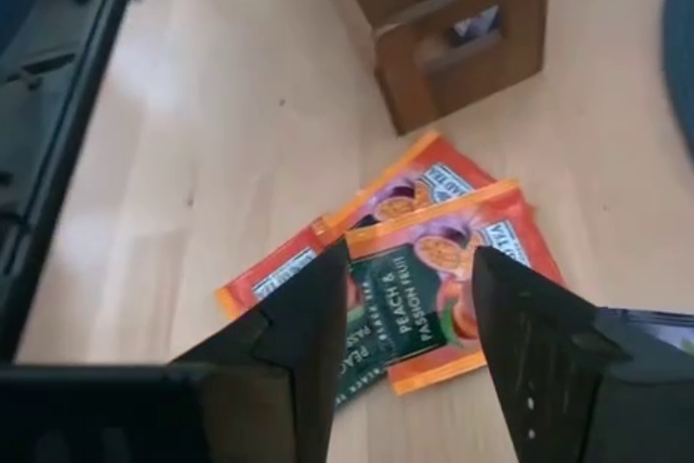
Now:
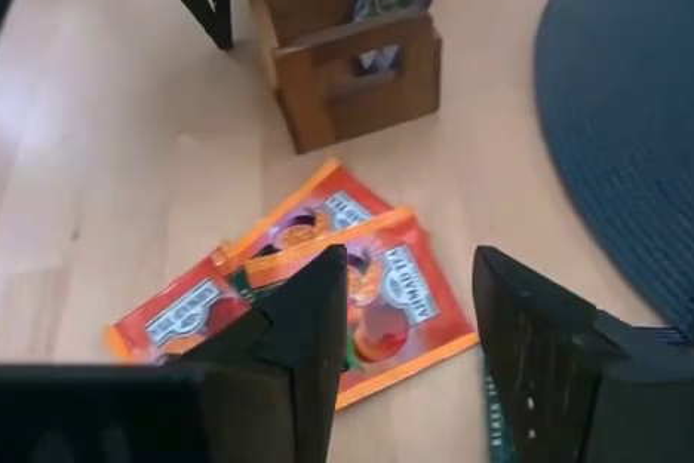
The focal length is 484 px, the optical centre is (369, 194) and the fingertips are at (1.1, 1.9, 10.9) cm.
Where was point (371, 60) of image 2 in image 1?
[467, 27]
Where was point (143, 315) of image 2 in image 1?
[249, 279]
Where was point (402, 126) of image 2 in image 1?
[505, 92]
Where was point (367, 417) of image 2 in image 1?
[472, 392]
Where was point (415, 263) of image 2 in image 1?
[518, 239]
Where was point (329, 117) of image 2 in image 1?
[430, 93]
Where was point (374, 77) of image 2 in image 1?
[473, 45]
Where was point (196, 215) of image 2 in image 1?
[297, 186]
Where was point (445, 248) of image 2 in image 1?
[551, 223]
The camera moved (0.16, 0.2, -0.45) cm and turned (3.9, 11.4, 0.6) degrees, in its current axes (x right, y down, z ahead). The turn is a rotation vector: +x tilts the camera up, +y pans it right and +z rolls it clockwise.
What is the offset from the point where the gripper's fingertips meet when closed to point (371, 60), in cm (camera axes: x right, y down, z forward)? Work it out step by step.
In image 1: (467, 27)
Lens distortion: small
Without the rotation = (467, 27) rotated by (-3.9, -11.4, -0.6) degrees = (367, 66)
Parallax in y = 66 − 60 = 6 px, too small to triangulate
Depth by eye ≈ 22.8 cm
Right of the camera = (x − centre x) × depth / focal length = (371 − 369) × 22.8 / 484 = 0.1 cm
Down from the camera = (y − centre y) × depth / focal length = (60 − 194) × 22.8 / 484 = -6.3 cm
Offset = (right, down, depth) − fingertips = (0.1, -6.3, 22.8) − (1.1, 1.9, 10.9) = (-1.0, -8.2, 11.9) cm
Between the fingers? no
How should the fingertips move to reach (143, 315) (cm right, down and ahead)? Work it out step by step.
In image 1: (249, 279)
Lens distortion: small
Without the rotation = (249, 279) rotated by (-3.9, -11.4, -0.6) degrees = (138, 323)
Parallax in y = 323 − 315 = 8 px, too small to triangulate
Depth by eye ≈ 20.8 cm
Right of the camera = (x − centre x) × depth / focal length = (143 − 369) × 20.8 / 484 = -9.7 cm
Down from the camera = (y − centre y) × depth / focal length = (315 − 194) × 20.8 / 484 = 5.2 cm
Offset = (right, down, depth) − fingertips = (-9.7, 5.2, 20.8) − (1.1, 1.9, 10.9) = (-10.8, 3.3, 9.9) cm
Between the fingers? no
